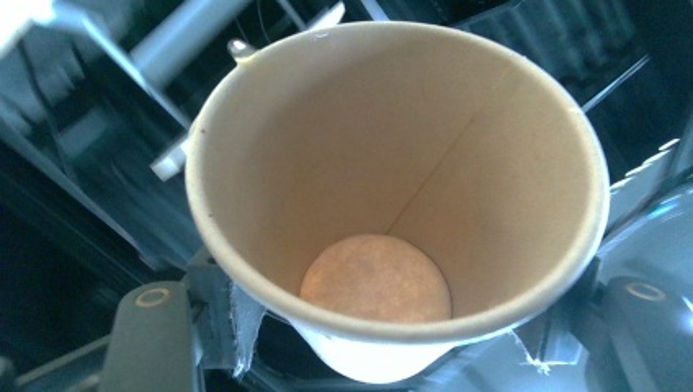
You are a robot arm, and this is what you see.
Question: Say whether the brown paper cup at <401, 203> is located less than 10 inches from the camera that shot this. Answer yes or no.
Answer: yes

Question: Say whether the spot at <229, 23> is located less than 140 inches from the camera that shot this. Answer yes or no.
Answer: yes

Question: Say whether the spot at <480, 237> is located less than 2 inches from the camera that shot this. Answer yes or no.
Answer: no

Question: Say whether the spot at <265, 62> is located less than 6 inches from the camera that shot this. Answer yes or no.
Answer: yes

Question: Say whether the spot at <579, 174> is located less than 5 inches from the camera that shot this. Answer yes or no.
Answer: yes

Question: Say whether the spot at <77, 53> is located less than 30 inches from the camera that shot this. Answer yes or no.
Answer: no

